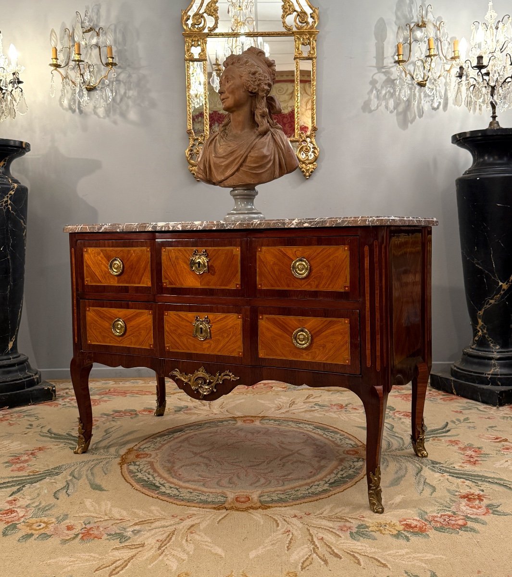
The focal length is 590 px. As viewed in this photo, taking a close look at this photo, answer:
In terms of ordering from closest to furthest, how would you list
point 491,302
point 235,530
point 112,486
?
point 235,530 < point 112,486 < point 491,302

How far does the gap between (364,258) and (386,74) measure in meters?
2.45

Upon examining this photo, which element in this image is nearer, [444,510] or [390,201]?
[444,510]

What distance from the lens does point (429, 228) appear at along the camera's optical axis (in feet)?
8.61

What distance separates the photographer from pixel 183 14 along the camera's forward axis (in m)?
4.06

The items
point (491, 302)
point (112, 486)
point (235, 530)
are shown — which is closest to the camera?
point (235, 530)

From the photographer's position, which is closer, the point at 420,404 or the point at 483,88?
the point at 420,404

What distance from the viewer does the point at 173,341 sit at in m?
2.53

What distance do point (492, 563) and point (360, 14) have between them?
3.53m

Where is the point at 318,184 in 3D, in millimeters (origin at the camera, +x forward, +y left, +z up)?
(4180, -436, 732)

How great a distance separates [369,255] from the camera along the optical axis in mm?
2107

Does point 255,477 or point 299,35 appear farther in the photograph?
point 299,35

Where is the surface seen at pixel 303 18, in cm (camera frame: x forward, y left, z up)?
(402, -32, 183)

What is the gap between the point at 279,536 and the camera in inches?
79.0

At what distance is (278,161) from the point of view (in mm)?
2756

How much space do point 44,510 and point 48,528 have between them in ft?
0.48

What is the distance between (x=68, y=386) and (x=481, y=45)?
3.53m

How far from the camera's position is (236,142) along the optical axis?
2.75 meters

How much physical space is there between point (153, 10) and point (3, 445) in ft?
9.88

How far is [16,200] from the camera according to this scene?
12.1 ft

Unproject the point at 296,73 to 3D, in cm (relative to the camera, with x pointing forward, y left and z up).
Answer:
(406, -28, 147)

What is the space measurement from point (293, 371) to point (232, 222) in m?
0.63

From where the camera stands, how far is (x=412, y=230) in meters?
2.43
